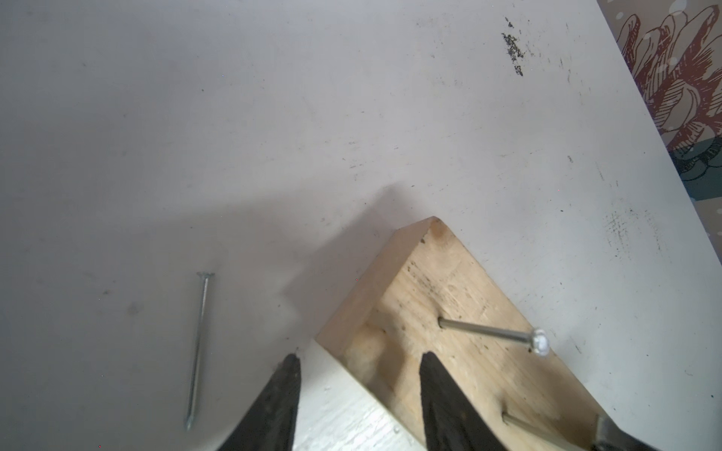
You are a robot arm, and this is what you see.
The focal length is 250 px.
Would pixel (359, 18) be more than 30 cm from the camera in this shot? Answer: no
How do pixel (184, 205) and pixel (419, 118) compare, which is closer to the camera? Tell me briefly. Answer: Pixel (184, 205).
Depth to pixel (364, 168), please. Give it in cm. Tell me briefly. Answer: About 16.5 cm from the camera.
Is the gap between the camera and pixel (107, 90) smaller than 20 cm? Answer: yes
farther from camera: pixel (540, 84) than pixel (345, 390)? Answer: yes
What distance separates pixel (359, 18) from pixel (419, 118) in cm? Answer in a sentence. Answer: They're about 8.3 cm apart.
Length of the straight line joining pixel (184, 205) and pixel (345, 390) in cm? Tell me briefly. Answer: About 11.8 cm, straight-line.
